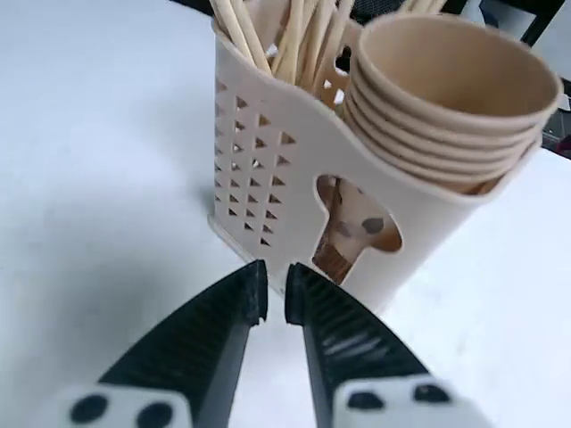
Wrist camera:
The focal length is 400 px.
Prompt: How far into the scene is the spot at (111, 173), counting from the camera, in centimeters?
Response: 31.4 cm.

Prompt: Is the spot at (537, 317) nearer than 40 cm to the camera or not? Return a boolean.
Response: true

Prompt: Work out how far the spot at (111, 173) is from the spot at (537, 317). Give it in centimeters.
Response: I get 35.1 cm.

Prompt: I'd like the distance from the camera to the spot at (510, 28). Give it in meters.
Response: Somewhere near 1.864 m.

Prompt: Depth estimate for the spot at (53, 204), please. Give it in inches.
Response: Roughly 11.3 in.

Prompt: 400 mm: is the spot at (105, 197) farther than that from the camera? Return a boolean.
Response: false

